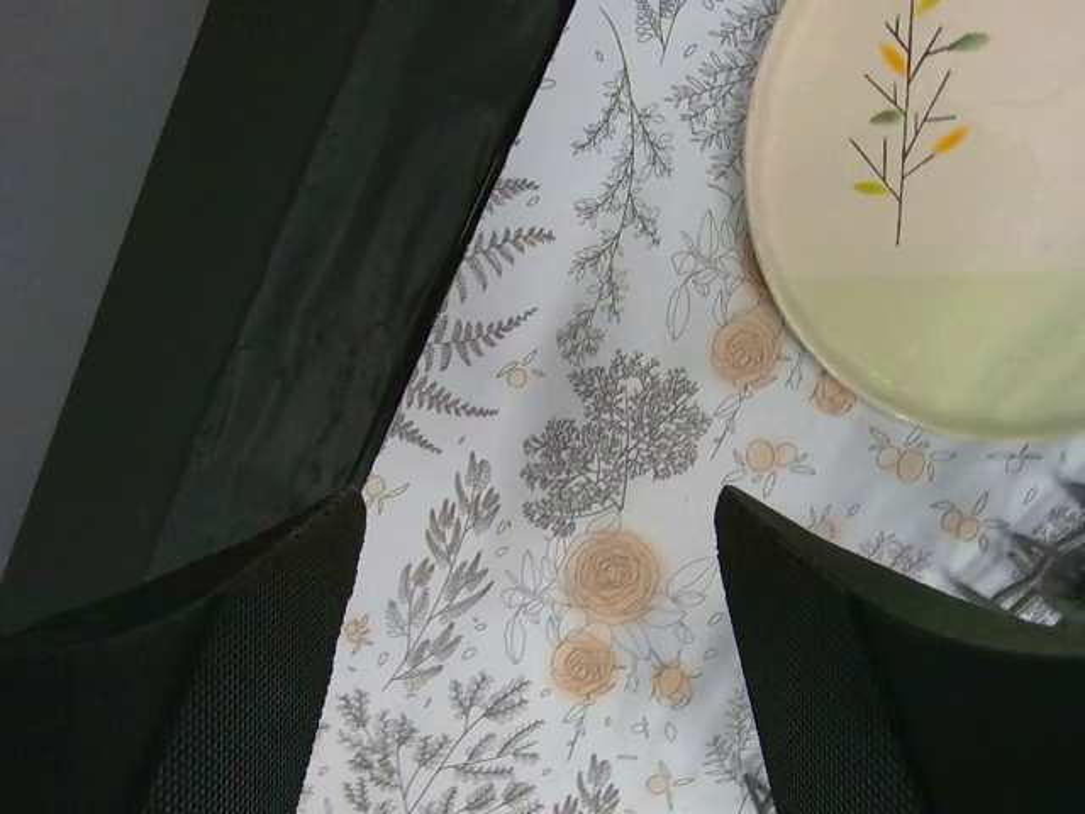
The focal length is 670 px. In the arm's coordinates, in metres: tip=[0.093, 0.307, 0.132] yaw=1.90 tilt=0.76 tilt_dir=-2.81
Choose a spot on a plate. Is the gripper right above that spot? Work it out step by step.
Plate: pixel (918, 126)
Where the gripper would land: (540, 428)
Error right in the picture ≈ 0.142 m
Error up in the picture ≈ 0.116 m
Picture right, in the arm's axes = (cos(yaw), sin(yaw)) = (cos(1.90), sin(1.90)) = (-0.323, 0.946)
Picture up, in the arm's axes = (-sin(yaw), cos(yaw)) = (-0.946, -0.323)
Move = error right × picture right + error up × picture up = 0.142 × (-0.323, 0.946) + 0.116 × (-0.946, -0.323) = (-0.156, 0.097) m
Goal = tip + move = (0.093, 0.307) + (-0.156, 0.097) = (-0.063, 0.404) m
Length of the move = √((-0.156)² + 0.097²) = 0.184 m
Lined up (within 0.02 m)? 0.184 ≥ 0.02, so no
